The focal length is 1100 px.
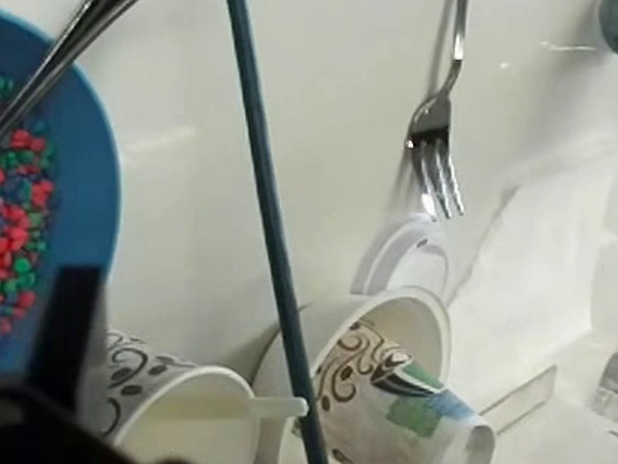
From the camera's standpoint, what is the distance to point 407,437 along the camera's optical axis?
0.596 meters

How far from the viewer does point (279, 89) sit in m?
0.574

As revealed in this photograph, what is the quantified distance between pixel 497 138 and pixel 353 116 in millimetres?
167

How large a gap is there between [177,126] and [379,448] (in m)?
0.210

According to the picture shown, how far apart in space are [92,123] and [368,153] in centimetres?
27.9

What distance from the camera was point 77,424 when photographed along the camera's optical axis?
0.113 metres

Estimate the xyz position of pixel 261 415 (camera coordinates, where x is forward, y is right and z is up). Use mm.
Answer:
(449, -20, -75)

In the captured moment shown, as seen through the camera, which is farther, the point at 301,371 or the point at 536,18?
the point at 536,18

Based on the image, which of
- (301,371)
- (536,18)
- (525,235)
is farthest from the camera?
(525,235)

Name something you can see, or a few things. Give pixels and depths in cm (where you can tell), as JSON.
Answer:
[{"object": "spoon", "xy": [42, 77], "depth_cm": 37.4}, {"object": "cable", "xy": [238, 33]}]

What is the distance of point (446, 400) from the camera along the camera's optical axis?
61.0 cm

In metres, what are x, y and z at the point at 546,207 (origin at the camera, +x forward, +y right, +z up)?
(0.853, 0.177, 0.019)

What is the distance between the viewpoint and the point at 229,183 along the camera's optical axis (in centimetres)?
57.0

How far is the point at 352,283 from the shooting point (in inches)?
27.09

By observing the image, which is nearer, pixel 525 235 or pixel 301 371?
pixel 301 371

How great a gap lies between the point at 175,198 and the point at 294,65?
0.099 metres

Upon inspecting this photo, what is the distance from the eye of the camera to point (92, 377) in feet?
0.434

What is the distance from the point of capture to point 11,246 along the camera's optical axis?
0.416m
